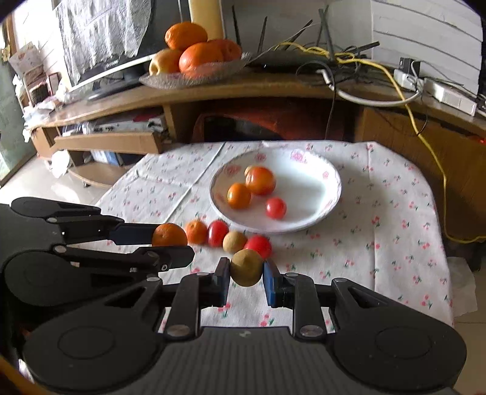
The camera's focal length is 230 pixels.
Compare the true physical dimensions of the shiny red tomato at <275, 206> and the white flowered bowl at <307, 180>. Which is smaller?
A: the shiny red tomato B: the white flowered bowl

A

Tell me the move, in the camera's own directions (left/right, up/down, forward/back), that brings the white flowered bowl at <307, 180> to where the shiny red tomato at <275, 206> is.
A: left by 5.7 cm, then up by 4.1 cm, then back by 5.3 cm B: right by 5.7 cm, then up by 4.1 cm, then back by 5.3 cm C: right by 5.7 cm, then down by 4.1 cm, then back by 5.3 cm D: left by 5.7 cm, then down by 4.1 cm, then back by 5.3 cm

D

